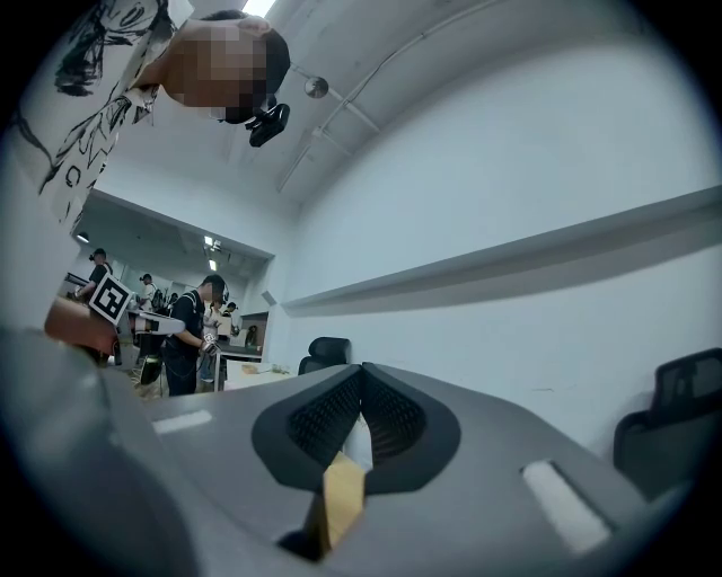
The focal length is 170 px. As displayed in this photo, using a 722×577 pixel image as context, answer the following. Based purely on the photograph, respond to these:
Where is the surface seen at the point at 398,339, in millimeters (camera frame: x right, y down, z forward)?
(202, 290, 859)

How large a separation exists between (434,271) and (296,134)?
2.204 metres

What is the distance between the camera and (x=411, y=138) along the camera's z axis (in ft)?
3.186

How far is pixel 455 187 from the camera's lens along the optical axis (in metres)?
0.651

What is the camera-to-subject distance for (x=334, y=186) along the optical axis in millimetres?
1724

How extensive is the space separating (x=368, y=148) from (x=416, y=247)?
136.3 centimetres

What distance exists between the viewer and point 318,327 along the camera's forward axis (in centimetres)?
147.5

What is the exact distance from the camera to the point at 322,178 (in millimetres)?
2054

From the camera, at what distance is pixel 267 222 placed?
213.5 cm

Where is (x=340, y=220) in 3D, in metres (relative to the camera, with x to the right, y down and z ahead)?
(-0.168, -0.539, 1.375)

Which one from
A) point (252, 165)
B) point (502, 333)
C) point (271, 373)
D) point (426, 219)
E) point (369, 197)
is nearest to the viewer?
point (502, 333)

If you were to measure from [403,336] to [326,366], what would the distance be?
1.928ft

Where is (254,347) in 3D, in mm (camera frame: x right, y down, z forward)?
(-1884, 1128, 2663)

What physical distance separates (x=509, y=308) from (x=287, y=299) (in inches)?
75.78

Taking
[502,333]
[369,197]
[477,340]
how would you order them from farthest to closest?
[369,197] → [477,340] → [502,333]

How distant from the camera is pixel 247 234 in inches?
76.22

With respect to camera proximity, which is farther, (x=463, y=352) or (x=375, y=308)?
(x=375, y=308)

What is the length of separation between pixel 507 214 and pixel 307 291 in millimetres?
1445

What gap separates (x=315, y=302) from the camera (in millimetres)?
1635

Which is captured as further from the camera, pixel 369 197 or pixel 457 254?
pixel 369 197

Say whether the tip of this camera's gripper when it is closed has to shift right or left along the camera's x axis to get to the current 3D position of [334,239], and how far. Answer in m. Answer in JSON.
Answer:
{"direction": "left", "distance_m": 0.202}

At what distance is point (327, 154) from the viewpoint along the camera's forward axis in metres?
1.705

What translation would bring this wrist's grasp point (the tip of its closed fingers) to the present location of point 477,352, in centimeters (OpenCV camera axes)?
(47.0, 21.4, 46.3)

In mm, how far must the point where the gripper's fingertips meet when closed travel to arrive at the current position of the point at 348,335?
1102

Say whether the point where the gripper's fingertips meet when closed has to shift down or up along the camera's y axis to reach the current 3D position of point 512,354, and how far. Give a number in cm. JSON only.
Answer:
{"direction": "down", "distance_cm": 20.1}

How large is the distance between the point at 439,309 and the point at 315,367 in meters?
0.917

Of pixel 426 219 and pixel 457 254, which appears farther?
pixel 426 219
